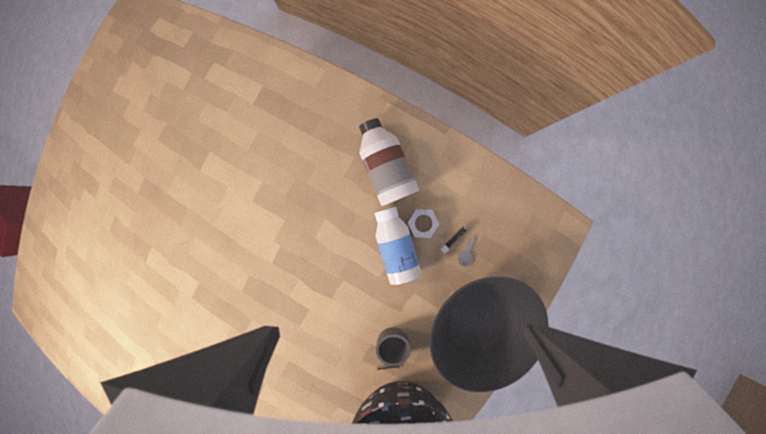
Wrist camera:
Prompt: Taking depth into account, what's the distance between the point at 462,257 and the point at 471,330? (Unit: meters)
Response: About 0.116 metres

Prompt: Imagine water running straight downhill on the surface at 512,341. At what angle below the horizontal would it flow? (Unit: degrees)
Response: About 55°

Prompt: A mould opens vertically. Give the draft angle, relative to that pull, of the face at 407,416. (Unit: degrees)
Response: About 90°

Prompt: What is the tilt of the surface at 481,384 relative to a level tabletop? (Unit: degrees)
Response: About 72°

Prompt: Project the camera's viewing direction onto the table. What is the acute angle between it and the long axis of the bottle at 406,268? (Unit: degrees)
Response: About 16°

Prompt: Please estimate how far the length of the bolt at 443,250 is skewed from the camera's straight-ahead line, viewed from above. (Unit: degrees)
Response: About 47°

